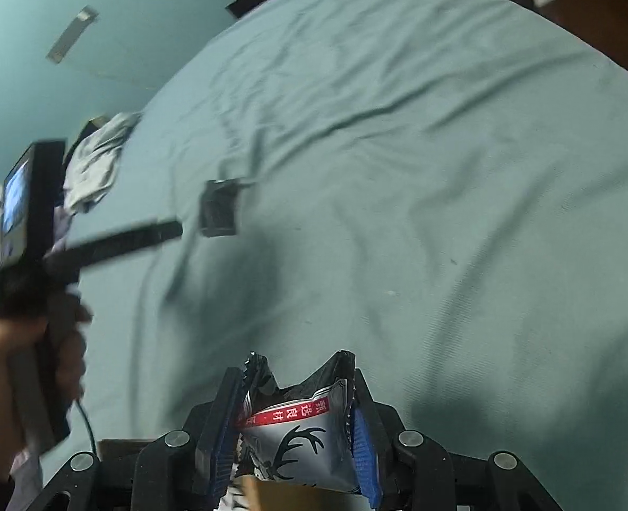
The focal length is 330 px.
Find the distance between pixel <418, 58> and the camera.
11.6 inches
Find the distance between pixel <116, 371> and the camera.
13.6 inches
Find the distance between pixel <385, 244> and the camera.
9.2 inches
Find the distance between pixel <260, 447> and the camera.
3.5 inches
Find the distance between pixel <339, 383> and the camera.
4.0 inches
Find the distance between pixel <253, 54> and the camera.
20.3 inches
